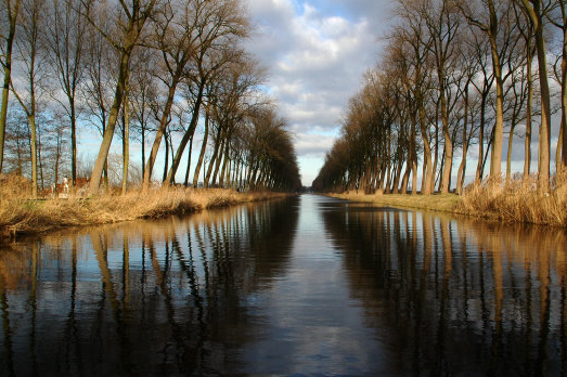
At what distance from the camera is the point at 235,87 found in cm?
4089

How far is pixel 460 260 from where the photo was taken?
25.4 ft

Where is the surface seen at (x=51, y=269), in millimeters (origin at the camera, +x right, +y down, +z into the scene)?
(-3409, 1189, 7156)

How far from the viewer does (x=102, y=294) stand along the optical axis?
5458mm

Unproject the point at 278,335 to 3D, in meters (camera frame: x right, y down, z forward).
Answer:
(-0.04, 1.19, 3.86)

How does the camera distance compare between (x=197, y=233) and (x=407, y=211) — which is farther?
(x=407, y=211)

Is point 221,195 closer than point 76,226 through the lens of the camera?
No

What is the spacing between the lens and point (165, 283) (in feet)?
19.9

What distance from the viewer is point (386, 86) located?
147 feet

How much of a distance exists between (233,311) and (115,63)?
31.6 meters

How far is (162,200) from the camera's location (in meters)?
22.4

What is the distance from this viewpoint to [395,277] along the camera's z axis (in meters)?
6.37

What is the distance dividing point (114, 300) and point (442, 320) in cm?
334

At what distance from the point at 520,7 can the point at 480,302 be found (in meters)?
21.8

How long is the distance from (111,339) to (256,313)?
1343 millimetres

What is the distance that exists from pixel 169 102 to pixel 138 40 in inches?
179

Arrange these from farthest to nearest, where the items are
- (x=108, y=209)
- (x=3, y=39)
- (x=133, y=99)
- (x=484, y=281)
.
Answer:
1. (x=133, y=99)
2. (x=3, y=39)
3. (x=108, y=209)
4. (x=484, y=281)

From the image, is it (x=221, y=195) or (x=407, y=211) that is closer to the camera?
(x=407, y=211)

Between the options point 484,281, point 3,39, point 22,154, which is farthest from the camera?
point 22,154

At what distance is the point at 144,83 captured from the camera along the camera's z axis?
1357 inches

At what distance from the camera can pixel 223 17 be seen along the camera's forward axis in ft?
97.6

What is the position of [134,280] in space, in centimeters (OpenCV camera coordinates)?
(-193, 119, 630)

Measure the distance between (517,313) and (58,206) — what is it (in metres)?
13.8
